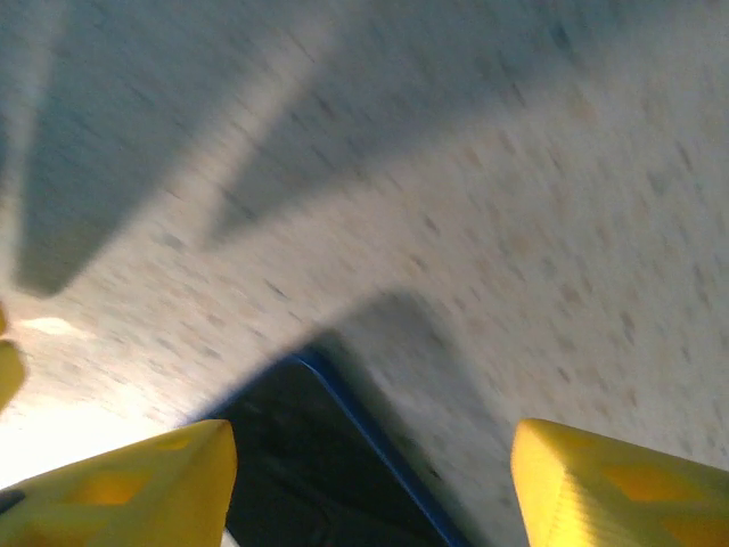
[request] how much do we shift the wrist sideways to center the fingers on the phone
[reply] Left 0.6 in.
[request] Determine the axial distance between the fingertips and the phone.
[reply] Approximately 1.2 in.
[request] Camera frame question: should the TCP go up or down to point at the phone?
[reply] Down.
